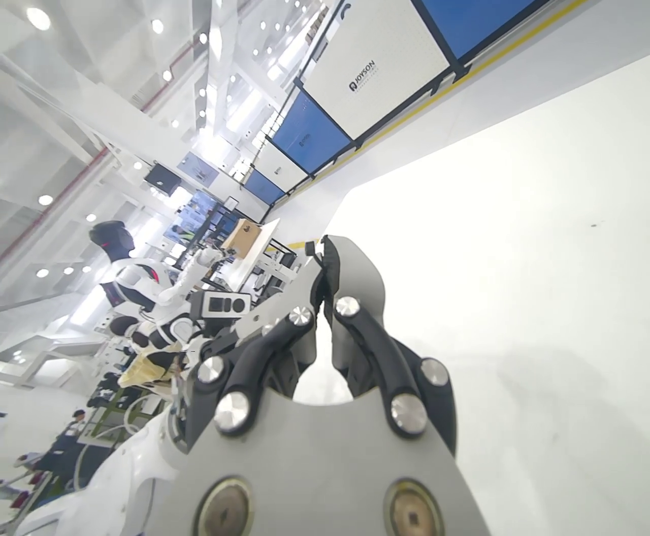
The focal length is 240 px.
The spot at (469,37) sits 173 cm from the camera.
Relative to the spot at (569,137), the spot at (157,178) is further back by 457 cm.
Along the optical axis, the spot at (180,107) is offset behind the spot at (502,395) by 476 cm.
Seen from the camera, the spot at (522,245) lies at a depth of 24 cm.
The distance from the camera to the spot at (141,66) comes out to 458 cm.
The estimated distance from the spot at (469,37) to the spot at (502,395) is 251 cm.
